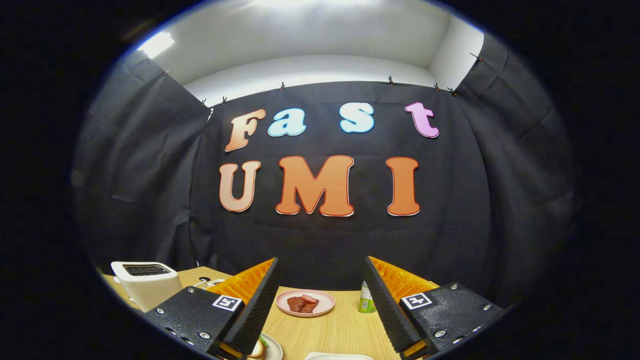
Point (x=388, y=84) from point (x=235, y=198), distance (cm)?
About 138.1 centimeters, straight-line.

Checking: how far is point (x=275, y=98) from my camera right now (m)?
Roughly 1.139 meters from the viewpoint.

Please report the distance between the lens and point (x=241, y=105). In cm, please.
Roughly 120.2 centimeters from the viewpoint.

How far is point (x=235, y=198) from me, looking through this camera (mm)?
Maybe 924 millimeters.

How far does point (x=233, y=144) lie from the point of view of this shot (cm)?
It's about 105.7 centimeters away.

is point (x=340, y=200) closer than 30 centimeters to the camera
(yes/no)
no

